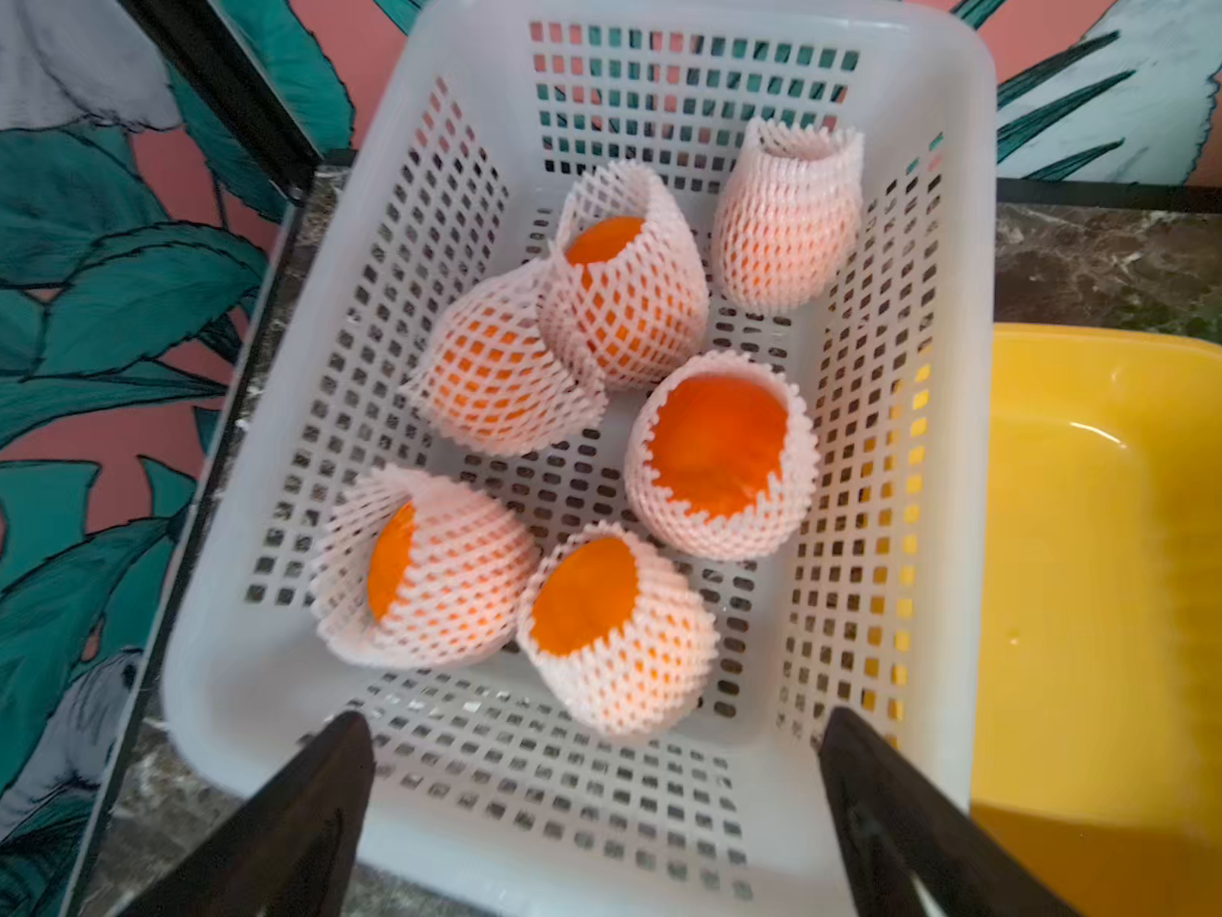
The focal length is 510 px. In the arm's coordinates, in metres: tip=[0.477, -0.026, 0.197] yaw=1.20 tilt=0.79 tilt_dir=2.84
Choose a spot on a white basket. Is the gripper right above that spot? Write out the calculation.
White basket: at (539, 819)
Going straight down, the gripper lands at: (610, 683)
Error right in the image: about -0.025 m
Error up in the image: about -0.039 m
Image right, in the arm's axes = (cos(yaw), sin(yaw)) = (cos(1.20), sin(1.20)) = (0.362, 0.932)
Image up, in the arm's axes = (-sin(yaw), cos(yaw)) = (-0.932, 0.362)
Move = error right * image right + error up * image up = -0.025 * (0.362, 0.932) + (-0.039) * (-0.932, 0.362) = (0.027, -0.037) m
Goal = tip + move = (0.477, -0.026) + (0.027, -0.037) = (0.504, -0.063) m
Distance to move = sqrt(0.027^2 + (-0.037)^2) = 0.046 m
Lined up (within 0.02 m)? 0.046 >= 0.02, so no
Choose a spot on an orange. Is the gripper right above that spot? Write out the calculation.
Orange: at (718, 444)
Going straight down, the gripper lands at: (610, 683)
Error right in the image: about 0.043 m
Error up in the image: about 0.080 m
Image right, in the arm's axes = (cos(yaw), sin(yaw)) = (cos(1.20), sin(1.20)) = (0.362, 0.932)
Image up, in the arm's axes = (-sin(yaw), cos(yaw)) = (-0.932, 0.362)
Move = error right * image right + error up * image up = 0.043 * (0.362, 0.932) + 0.080 * (-0.932, 0.362) = (-0.059, 0.069) m
Goal = tip + move = (0.477, -0.026) + (-0.059, 0.069) = (0.418, 0.043) m
Distance to move = sqrt((-0.059)^2 + 0.069^2) = 0.091 m
Lined up (within 0.02 m)? 0.091 >= 0.02, so no
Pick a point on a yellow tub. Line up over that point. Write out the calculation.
Yellow tub: at (1155, 746)
Going straight down, the gripper lands at: (610, 683)
Error right in the image: about 0.241 m
Error up in the image: about -0.032 m
Image right, in the arm's axes = (cos(yaw), sin(yaw)) = (cos(1.20), sin(1.20)) = (0.362, 0.932)
Image up, in the arm's axes = (-sin(yaw), cos(yaw)) = (-0.932, 0.362)
Move = error right * image right + error up * image up = 0.241 * (0.362, 0.932) + (-0.032) * (-0.932, 0.362) = (0.117, 0.213) m
Goal = tip + move = (0.477, -0.026) + (0.117, 0.213) = (0.594, 0.187) m
Distance to move = sqrt(0.117^2 + 0.213^2) = 0.243 m
Lined up before moving (within 0.02 m)? 0.243 >= 0.02, so no
